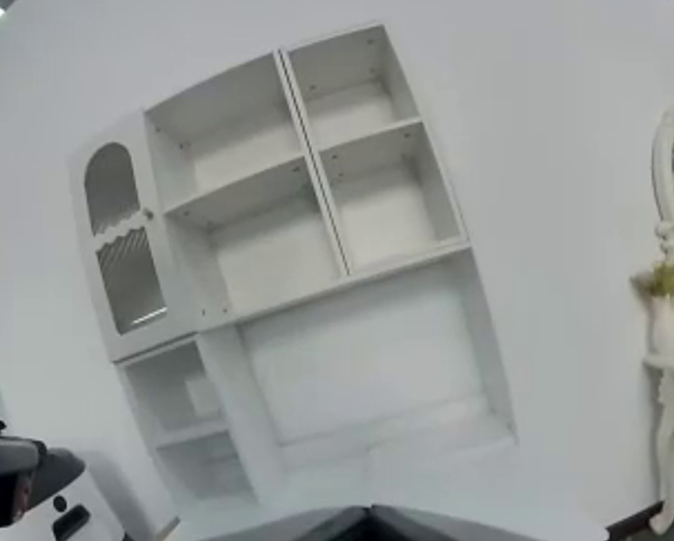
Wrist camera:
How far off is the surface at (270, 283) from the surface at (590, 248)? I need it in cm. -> approx. 103.3 cm
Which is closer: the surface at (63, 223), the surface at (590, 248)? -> the surface at (590, 248)
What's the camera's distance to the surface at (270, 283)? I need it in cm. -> approx. 104.5 cm
